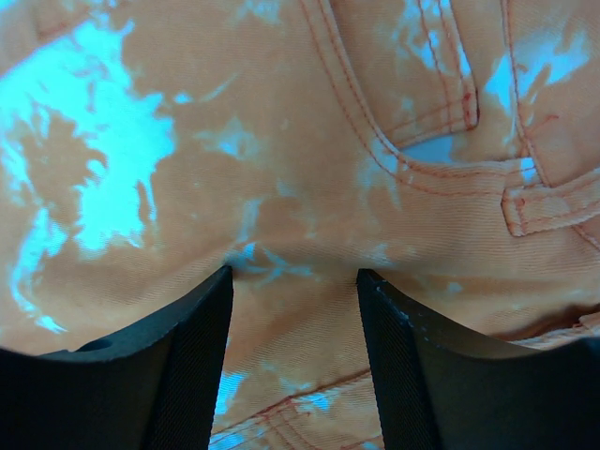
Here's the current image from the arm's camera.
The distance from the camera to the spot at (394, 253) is 0.136 metres.
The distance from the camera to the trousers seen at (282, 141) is 0.135 metres.
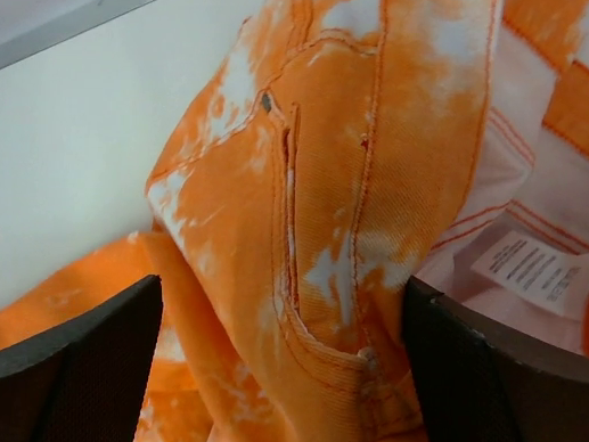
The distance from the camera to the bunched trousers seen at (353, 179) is 0.137 metres.
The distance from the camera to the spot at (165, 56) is 0.345 metres.
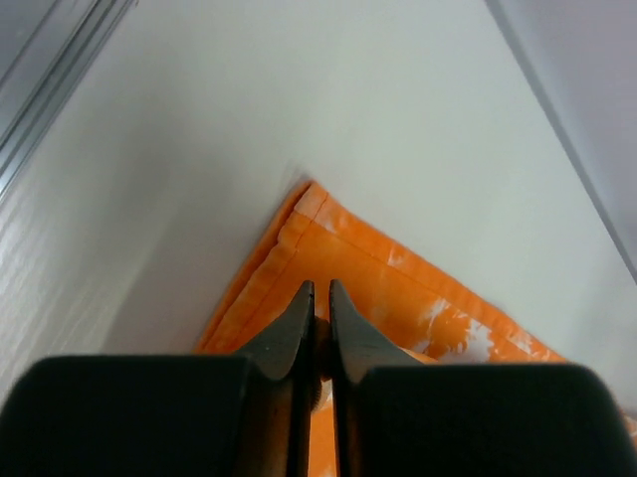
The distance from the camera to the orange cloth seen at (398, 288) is 0.270 metres.
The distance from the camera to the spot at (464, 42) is 0.265 metres.
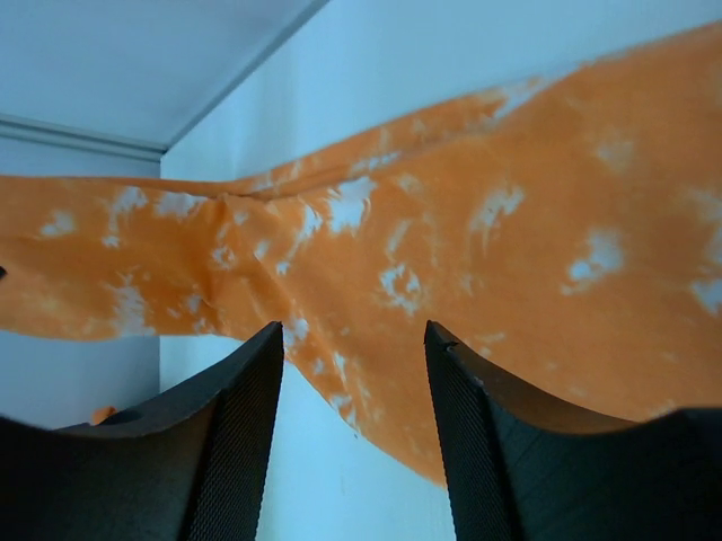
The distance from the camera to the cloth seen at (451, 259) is 0.249 metres.
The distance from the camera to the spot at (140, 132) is 0.728 metres.
